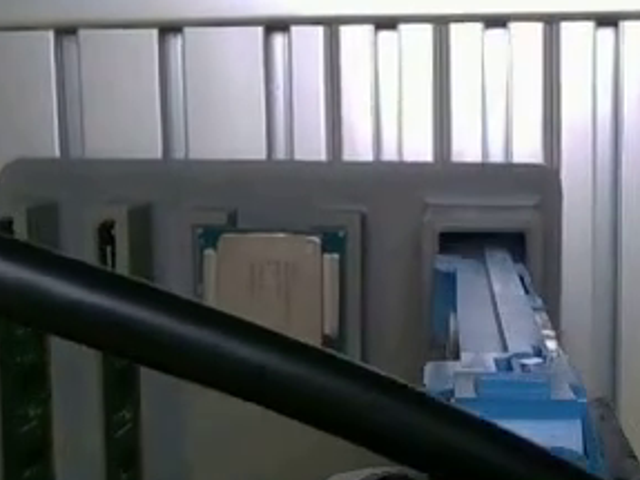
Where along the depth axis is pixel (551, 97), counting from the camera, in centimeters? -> 30.9 cm.
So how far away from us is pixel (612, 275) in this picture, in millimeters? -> 313 mm.
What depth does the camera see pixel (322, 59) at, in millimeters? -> 322 mm.
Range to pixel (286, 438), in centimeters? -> 33.4 cm.
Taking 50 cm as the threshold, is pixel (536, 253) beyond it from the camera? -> Nope.
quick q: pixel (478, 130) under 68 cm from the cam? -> Yep.
